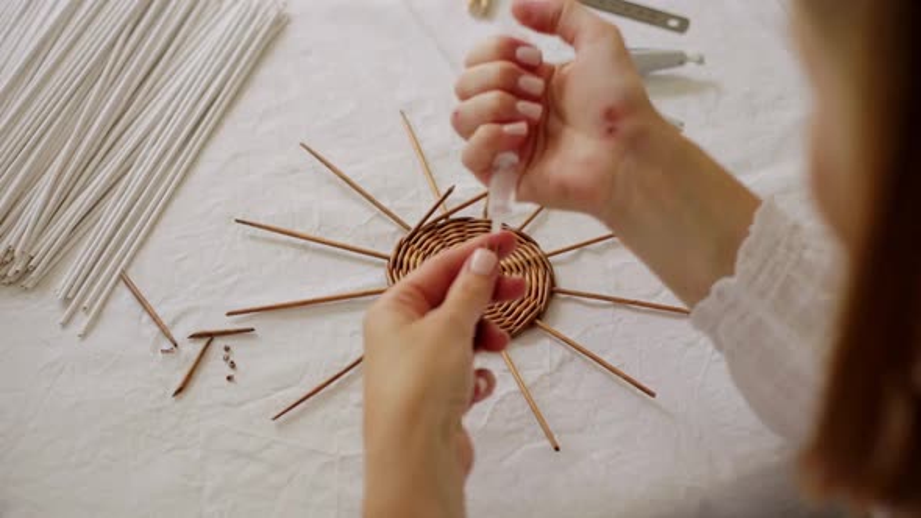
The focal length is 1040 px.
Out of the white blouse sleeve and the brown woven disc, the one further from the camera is the brown woven disc.
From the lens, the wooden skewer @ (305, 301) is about 70.5 cm away.
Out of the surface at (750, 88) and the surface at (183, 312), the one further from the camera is the surface at (750, 88).
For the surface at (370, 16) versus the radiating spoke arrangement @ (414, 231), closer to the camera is the radiating spoke arrangement @ (414, 231).
